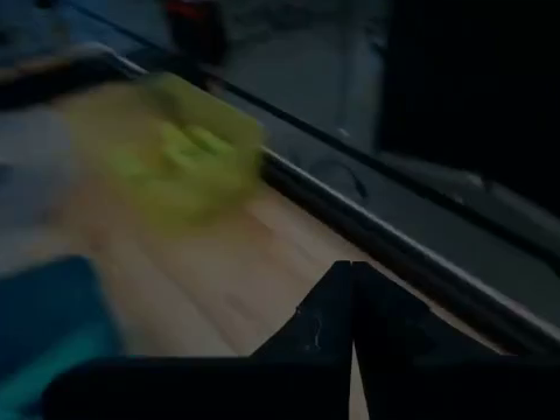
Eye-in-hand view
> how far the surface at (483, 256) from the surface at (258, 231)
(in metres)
Estimated: 1.29 m.
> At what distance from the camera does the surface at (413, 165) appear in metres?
It's about 1.77 m away.
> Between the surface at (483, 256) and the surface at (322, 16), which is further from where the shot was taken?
The surface at (322, 16).
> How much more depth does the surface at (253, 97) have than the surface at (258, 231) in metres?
1.99 m behind.
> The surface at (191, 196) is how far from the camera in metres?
Its depth is about 0.33 m.
